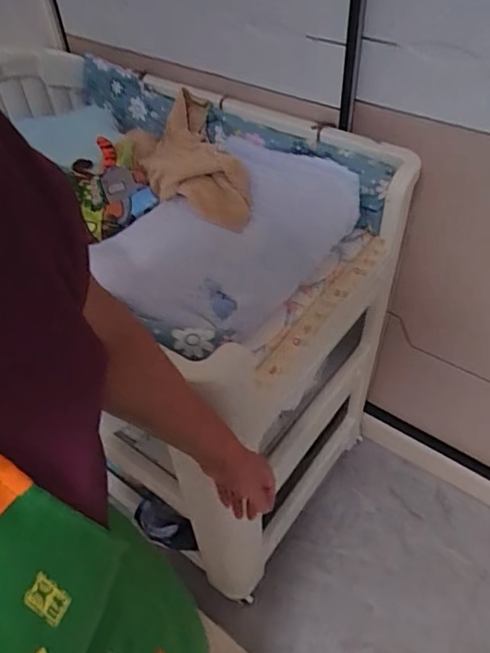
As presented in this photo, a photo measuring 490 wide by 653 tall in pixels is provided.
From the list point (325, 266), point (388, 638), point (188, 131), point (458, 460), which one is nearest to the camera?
point (325, 266)

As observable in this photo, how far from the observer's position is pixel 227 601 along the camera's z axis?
1240 millimetres

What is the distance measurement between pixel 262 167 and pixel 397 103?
279 mm

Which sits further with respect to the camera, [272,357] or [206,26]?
[206,26]

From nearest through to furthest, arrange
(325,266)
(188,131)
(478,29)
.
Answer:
(478,29) < (325,266) < (188,131)

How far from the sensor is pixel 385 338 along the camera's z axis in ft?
4.126

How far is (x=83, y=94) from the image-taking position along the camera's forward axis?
116.7 cm

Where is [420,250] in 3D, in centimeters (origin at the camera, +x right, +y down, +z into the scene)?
(38.1, -16.6, 113.2)

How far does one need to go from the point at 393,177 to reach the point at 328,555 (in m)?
0.926

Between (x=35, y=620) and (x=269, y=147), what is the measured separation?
35.44 inches

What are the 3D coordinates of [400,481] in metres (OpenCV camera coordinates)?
(0.411, 0.410, 1.382)

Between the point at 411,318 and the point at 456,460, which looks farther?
the point at 456,460

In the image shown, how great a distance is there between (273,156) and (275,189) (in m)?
0.058

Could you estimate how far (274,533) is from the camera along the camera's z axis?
1157 millimetres

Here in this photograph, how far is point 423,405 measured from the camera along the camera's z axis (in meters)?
1.316

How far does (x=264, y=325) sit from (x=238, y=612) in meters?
0.823

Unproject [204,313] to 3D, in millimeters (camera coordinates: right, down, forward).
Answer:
(-55, -17, 713)

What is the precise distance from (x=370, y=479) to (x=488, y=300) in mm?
572

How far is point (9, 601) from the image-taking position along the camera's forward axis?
7.87 inches

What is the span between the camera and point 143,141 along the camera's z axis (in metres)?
1.073

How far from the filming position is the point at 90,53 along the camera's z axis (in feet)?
3.861

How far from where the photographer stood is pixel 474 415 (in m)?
1.233

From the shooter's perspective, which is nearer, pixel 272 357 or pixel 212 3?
pixel 272 357
